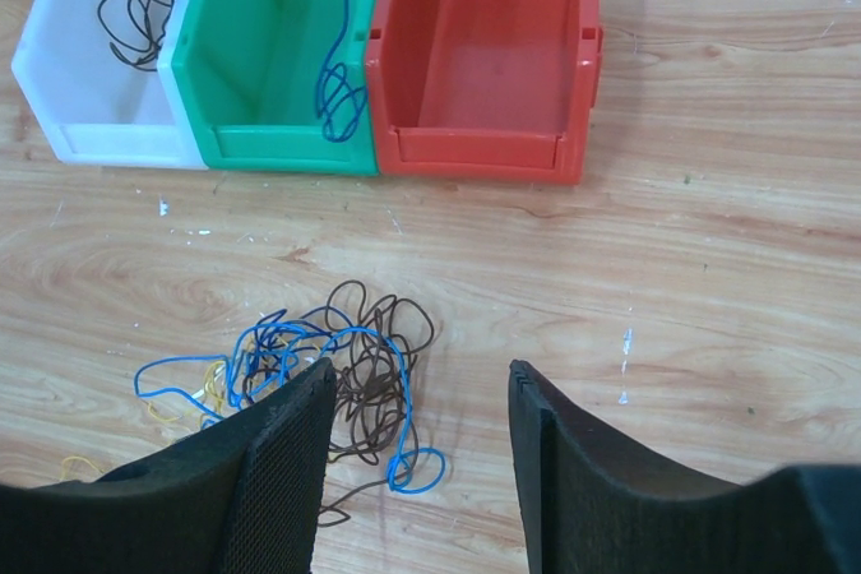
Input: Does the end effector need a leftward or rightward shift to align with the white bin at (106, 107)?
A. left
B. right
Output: A.
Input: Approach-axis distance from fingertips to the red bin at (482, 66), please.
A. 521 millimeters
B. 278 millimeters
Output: B.
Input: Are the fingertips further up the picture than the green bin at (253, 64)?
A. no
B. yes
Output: A.
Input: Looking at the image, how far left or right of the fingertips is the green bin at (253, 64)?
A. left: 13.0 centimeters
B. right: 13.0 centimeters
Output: A.
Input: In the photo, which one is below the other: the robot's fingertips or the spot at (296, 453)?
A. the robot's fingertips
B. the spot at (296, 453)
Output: B.
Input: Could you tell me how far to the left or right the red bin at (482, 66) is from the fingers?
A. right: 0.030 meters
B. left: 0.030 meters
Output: A.
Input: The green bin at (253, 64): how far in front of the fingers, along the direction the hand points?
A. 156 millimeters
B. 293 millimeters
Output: B.
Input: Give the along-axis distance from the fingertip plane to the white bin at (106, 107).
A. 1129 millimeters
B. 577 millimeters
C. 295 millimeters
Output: C.
